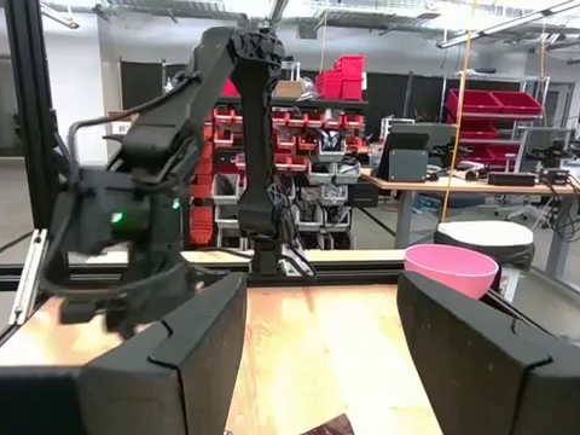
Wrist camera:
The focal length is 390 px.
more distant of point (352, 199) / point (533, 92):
Point (533, 92).
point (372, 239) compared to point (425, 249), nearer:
Point (425, 249).
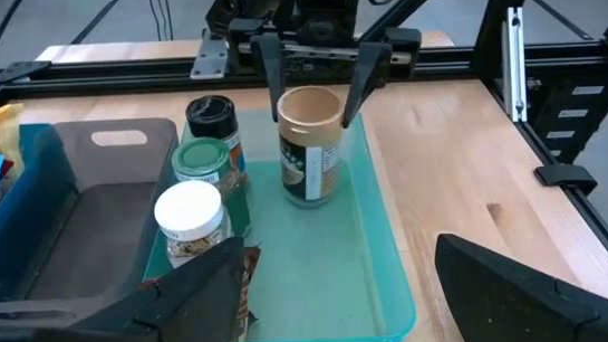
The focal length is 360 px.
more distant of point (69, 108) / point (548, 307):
Point (69, 108).
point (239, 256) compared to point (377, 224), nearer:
Point (239, 256).
